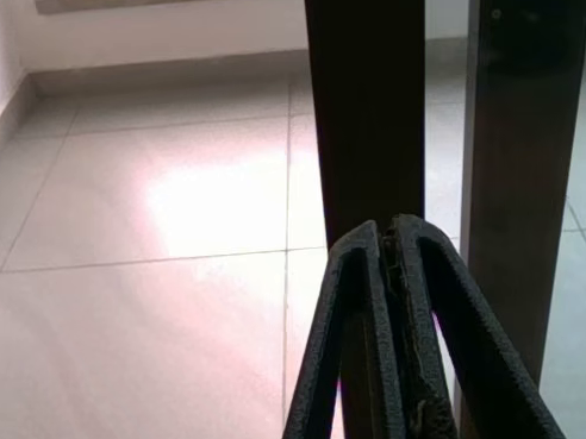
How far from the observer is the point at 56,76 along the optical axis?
7.707 feet

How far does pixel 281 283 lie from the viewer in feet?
4.943

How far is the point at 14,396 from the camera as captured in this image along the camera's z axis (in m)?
1.347

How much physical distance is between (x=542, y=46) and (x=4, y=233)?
1413 mm

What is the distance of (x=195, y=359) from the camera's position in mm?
1373

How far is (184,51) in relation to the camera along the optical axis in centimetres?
230.7

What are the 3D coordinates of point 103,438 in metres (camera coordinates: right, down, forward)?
(-0.309, 0.360, 1.256)

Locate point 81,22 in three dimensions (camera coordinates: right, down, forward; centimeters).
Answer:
(-59.8, -56.2, 226.2)

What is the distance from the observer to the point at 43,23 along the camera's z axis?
2.265m

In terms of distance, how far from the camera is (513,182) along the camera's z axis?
65.5cm

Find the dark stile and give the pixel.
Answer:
[360,17]

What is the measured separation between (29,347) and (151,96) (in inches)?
36.29

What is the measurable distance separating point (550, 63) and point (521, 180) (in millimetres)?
105

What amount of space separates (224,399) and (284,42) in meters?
1.272

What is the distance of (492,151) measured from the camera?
636 mm
